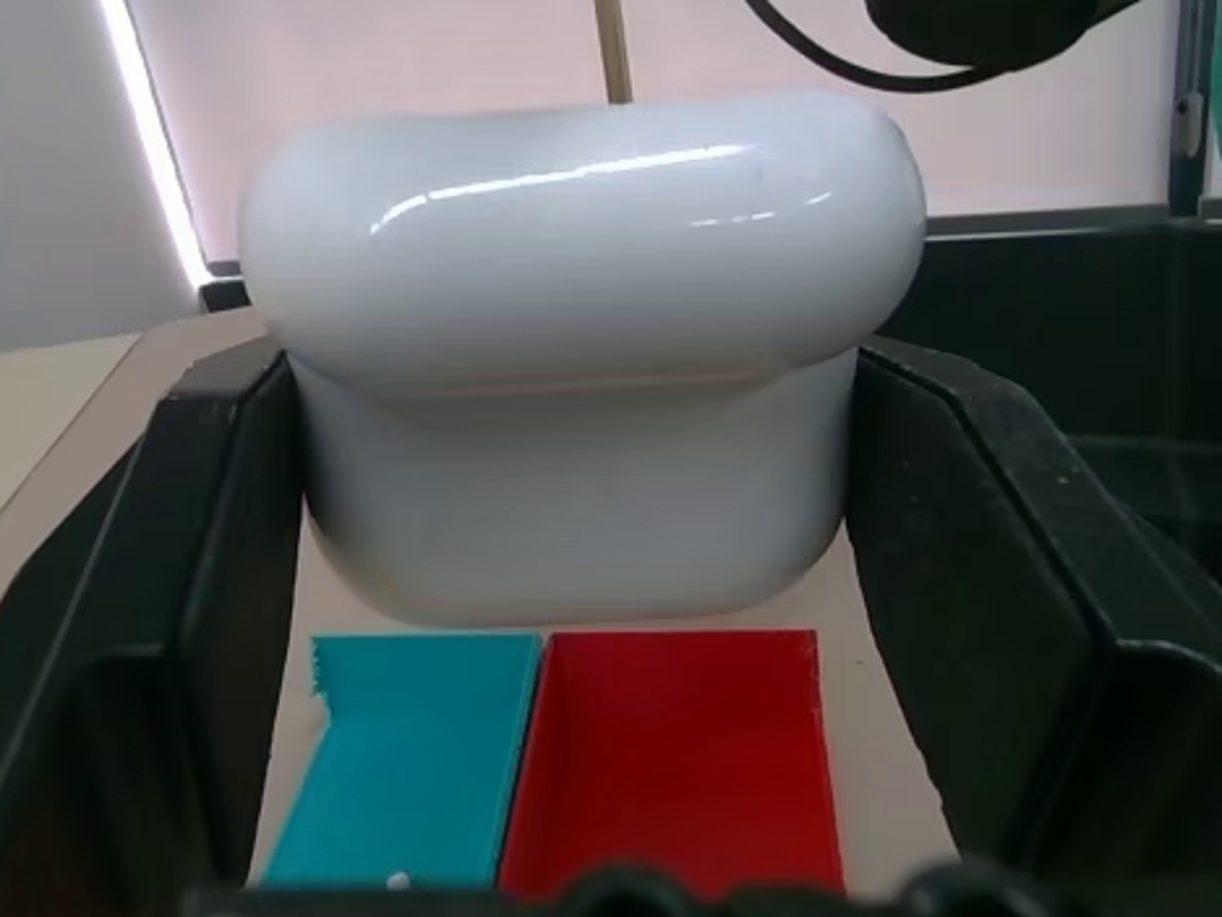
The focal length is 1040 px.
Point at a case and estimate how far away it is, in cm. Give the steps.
Position in the image: (580, 361)
Opposite edges: (295, 382), (858, 348)
Size in the image = √((858 - 295)² + (382 - 348)²) = 564 px
True size ≈ 4.7 cm
Depth = focal length · true size / size in the image = 1040 · 4.7 / 564 = 8.7 cm
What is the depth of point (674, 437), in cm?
8.8
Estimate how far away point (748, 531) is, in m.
0.09
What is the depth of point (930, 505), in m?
0.08
